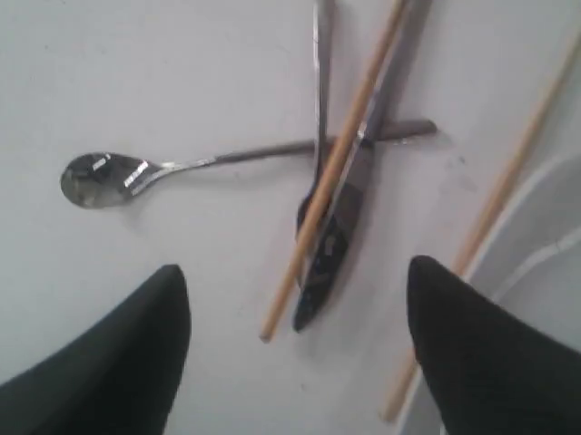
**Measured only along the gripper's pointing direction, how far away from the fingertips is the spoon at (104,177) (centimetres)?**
15.0 centimetres

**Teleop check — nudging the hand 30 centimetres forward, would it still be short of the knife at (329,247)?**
No

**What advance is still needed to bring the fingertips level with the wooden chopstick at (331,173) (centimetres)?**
13.8 centimetres

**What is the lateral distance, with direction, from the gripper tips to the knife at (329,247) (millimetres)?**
Right: 24 millimetres

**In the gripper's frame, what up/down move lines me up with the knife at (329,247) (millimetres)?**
Down: 42 millimetres

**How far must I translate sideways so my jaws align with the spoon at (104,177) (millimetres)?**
Left: 106 millimetres

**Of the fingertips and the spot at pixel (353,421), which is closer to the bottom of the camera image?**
The spot at pixel (353,421)

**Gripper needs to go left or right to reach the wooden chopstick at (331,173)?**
Right

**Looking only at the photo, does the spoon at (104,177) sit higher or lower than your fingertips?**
Higher

